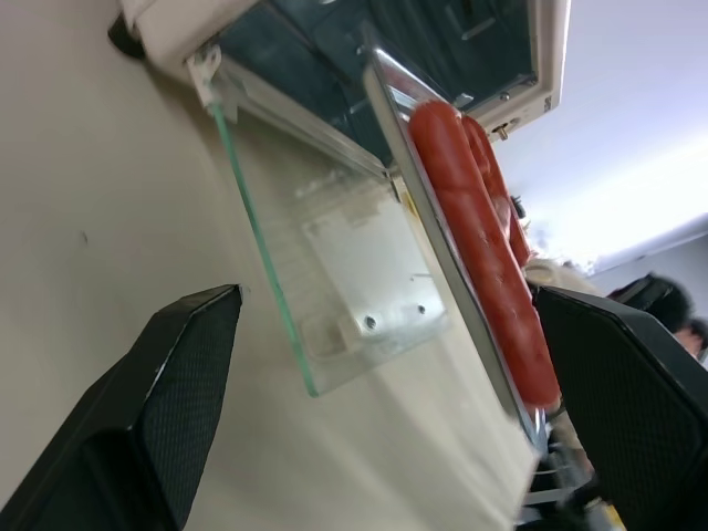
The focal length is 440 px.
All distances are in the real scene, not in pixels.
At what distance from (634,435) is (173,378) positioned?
0.235 ft

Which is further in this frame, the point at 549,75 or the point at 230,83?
the point at 549,75

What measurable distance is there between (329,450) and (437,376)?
17.0cm

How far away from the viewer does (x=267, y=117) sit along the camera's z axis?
0.254 m

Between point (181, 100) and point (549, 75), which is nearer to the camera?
point (181, 100)

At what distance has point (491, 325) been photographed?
131 mm

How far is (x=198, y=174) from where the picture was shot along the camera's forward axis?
0.651 ft

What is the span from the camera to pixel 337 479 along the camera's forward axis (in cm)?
20.1

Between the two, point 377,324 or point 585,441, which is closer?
point 585,441

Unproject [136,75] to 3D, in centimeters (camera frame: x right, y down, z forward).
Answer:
(-9.7, -8.5, 19.1)

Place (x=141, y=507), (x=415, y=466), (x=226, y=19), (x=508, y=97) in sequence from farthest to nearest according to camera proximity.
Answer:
1. (x=508, y=97)
2. (x=415, y=466)
3. (x=226, y=19)
4. (x=141, y=507)

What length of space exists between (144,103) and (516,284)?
0.560 ft

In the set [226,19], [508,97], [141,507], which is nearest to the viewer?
[141,507]

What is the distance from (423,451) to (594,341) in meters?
0.231

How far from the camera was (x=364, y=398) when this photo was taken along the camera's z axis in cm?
24.8

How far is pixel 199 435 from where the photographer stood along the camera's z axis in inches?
2.90

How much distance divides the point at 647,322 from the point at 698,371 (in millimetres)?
12

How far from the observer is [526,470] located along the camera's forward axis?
45.1cm

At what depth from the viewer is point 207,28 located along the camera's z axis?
18.3 cm

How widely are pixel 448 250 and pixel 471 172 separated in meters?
0.033

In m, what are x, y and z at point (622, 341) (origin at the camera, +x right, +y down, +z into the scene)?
(0.043, 0.012, 0.070)

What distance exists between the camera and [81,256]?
0.459 ft

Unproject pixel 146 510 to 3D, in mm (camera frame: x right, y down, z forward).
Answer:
(-29, 35, 61)
